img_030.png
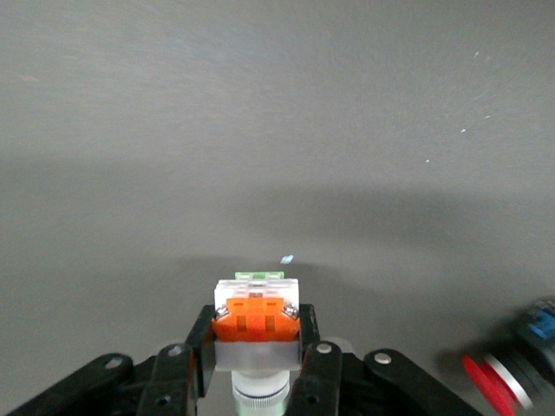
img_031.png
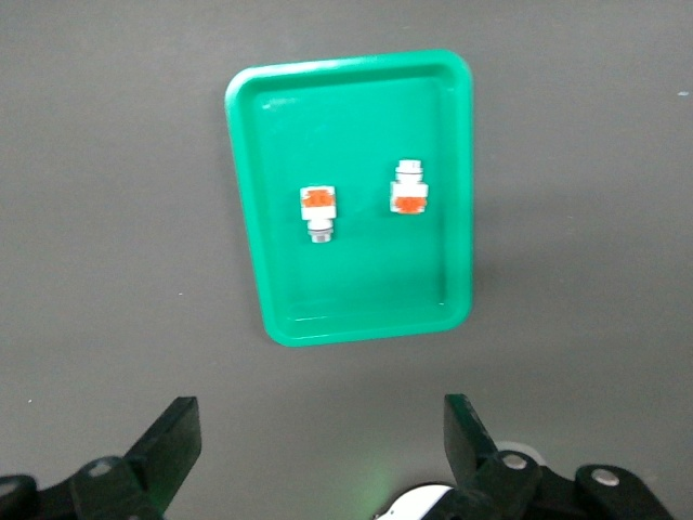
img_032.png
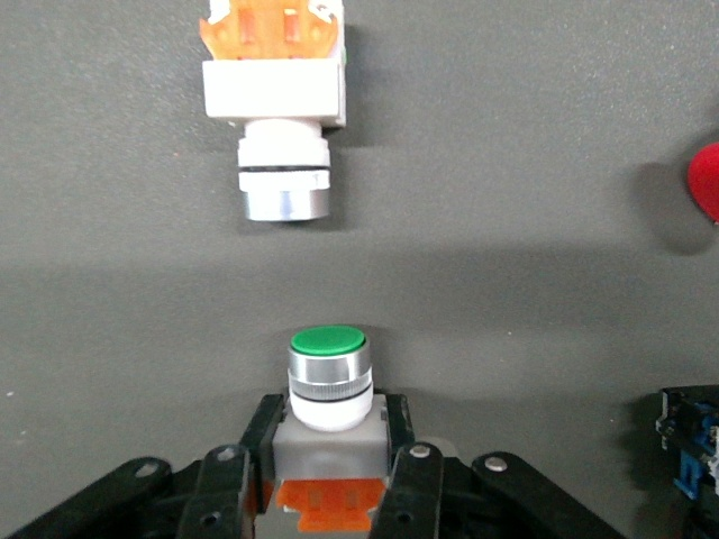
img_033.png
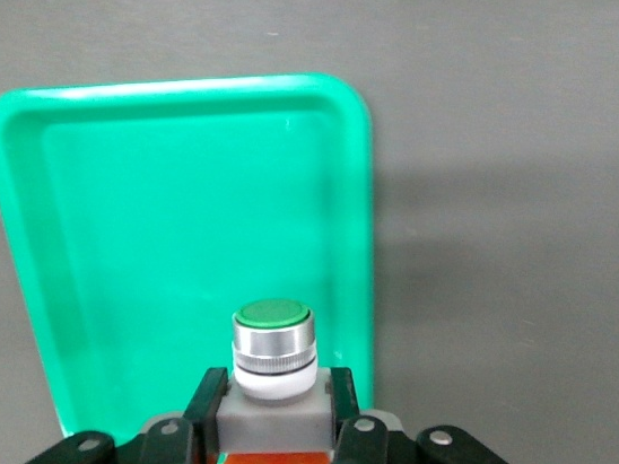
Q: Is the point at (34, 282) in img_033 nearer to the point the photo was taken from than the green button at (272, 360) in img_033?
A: No
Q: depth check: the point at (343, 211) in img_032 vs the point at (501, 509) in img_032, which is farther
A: the point at (343, 211) in img_032
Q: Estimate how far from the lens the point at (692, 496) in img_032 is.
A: The camera is 15.0 cm from the point at (692, 496) in img_032.
